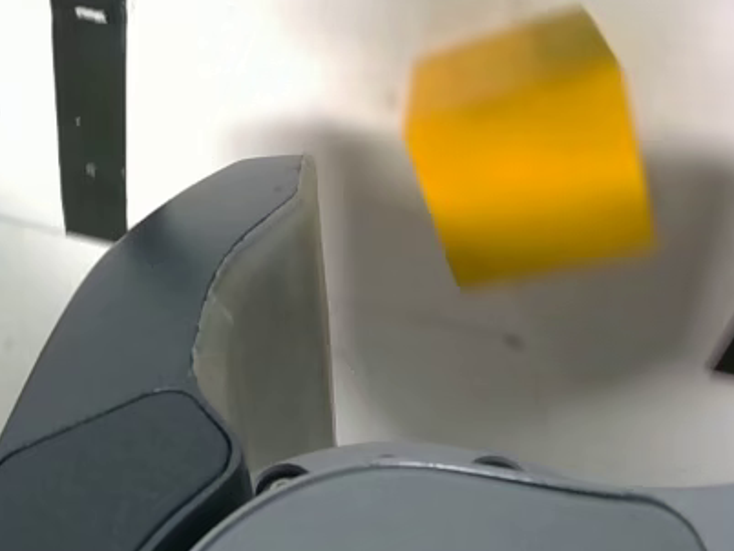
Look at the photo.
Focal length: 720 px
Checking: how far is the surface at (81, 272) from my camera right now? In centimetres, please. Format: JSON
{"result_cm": 21.6}
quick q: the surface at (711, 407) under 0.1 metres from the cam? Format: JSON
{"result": false}
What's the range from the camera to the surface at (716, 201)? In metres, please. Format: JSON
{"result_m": 0.179}
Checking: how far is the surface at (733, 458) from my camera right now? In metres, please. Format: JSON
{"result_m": 0.227}
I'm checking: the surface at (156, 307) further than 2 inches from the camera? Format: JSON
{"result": true}
